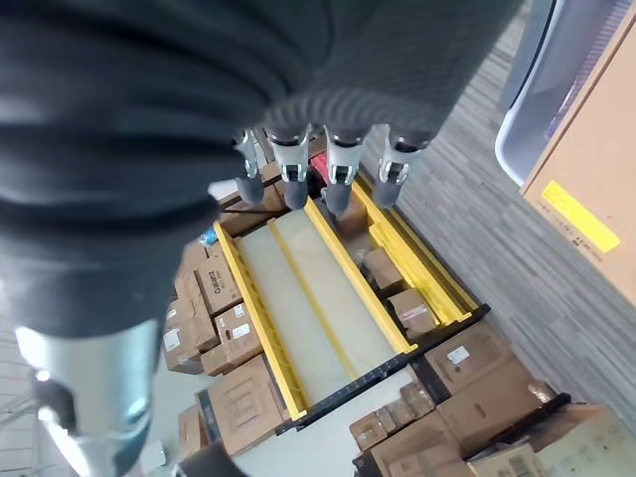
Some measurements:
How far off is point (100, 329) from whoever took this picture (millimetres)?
Roughly 68 millimetres from the viewpoint.
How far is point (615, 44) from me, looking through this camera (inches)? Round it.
It's 10 inches away.
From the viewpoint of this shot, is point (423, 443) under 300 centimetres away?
Yep
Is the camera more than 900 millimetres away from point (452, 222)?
Yep
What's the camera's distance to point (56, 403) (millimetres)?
76 millimetres or so.
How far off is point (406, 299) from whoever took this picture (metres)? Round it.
The camera is 1.75 metres from point (406, 299).
